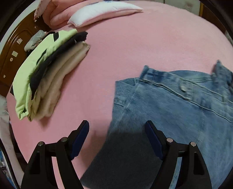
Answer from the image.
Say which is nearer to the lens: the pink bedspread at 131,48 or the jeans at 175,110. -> jeans
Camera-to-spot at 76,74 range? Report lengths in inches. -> 8.9
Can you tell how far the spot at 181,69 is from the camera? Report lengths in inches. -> 6.1
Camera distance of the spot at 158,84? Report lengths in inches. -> 5.8
